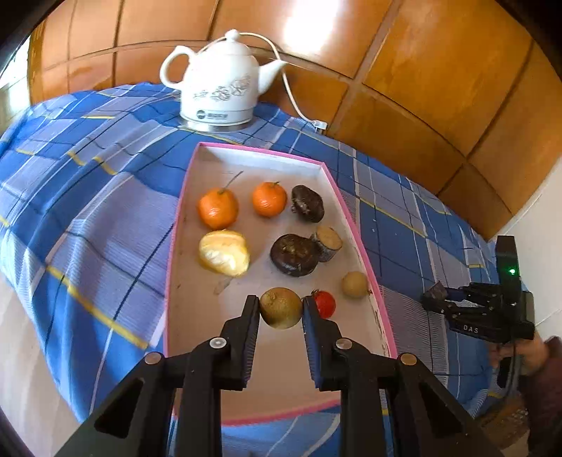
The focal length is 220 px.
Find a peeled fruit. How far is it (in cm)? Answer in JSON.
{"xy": [224, 252], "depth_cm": 17.7}
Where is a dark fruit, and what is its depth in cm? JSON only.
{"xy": [308, 203], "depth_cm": 24.0}
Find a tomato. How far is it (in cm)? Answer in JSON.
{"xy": [324, 303], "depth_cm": 17.8}
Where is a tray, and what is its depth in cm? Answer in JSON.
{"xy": [343, 210], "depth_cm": 26.0}
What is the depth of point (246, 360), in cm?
7.3
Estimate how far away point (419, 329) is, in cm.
22.3
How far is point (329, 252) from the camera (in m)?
0.217
